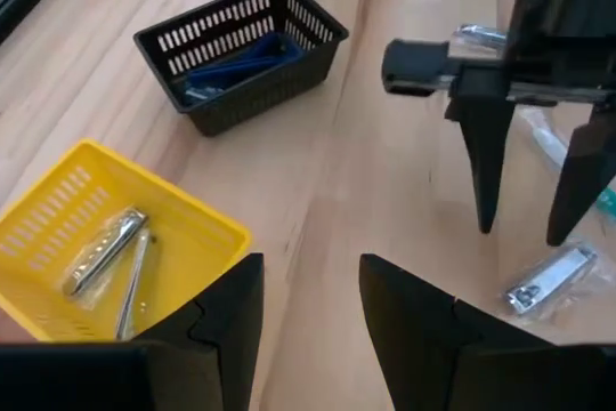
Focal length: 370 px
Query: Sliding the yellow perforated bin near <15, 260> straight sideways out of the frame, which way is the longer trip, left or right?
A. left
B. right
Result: B
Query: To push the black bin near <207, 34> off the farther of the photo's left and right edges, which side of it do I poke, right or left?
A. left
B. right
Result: A
